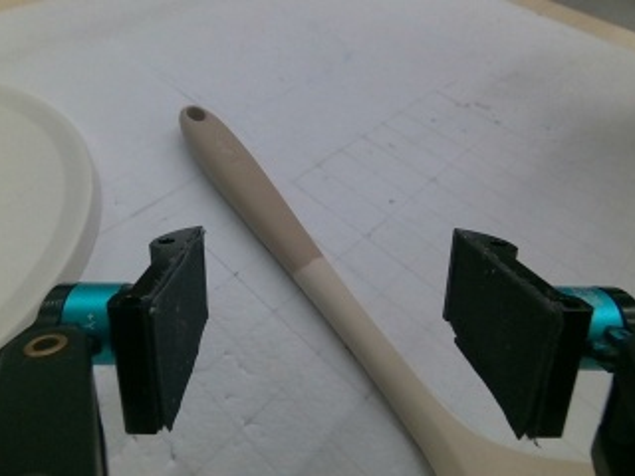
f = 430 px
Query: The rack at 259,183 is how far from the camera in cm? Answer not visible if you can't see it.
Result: not visible
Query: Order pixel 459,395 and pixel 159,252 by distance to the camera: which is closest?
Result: Should be pixel 159,252.
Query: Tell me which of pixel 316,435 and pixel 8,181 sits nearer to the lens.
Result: Pixel 316,435, by the look of it.
